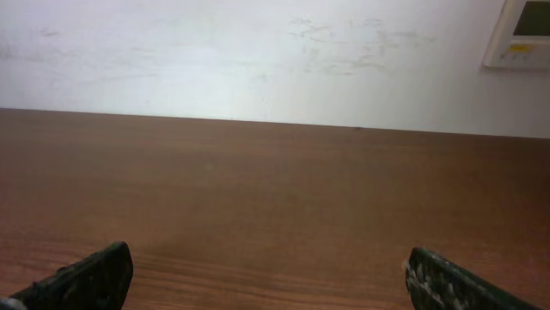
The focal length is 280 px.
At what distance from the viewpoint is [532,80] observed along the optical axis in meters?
0.544

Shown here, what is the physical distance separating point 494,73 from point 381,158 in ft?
0.940

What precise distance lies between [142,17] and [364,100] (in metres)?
0.475

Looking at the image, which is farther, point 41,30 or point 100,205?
point 41,30

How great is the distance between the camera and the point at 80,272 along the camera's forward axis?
70 mm

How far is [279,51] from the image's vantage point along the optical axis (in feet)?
1.830

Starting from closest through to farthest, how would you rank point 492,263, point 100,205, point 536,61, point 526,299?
1. point 526,299
2. point 492,263
3. point 100,205
4. point 536,61

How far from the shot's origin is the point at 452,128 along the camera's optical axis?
0.602m

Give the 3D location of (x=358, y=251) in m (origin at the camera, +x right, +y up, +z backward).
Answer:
(0.094, -0.108, -0.318)

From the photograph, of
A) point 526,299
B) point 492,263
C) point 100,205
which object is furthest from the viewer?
point 100,205

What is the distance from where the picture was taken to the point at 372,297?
0.882 feet

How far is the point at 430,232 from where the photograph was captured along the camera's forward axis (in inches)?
13.64

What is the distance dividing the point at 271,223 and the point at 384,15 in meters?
0.425

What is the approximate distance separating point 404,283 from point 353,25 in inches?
17.34

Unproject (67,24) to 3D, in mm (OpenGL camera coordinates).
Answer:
(-425, 266, -568)

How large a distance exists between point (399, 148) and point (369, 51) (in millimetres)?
194

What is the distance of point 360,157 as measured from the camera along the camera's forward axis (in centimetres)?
50.5

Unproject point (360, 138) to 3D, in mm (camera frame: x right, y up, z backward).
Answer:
(173, 34, -574)

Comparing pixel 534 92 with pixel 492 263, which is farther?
pixel 534 92

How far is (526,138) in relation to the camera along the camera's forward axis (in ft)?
1.940

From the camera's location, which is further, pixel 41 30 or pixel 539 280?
pixel 41 30

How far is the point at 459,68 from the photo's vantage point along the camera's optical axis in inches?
21.40

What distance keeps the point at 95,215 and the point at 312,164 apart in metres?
0.325
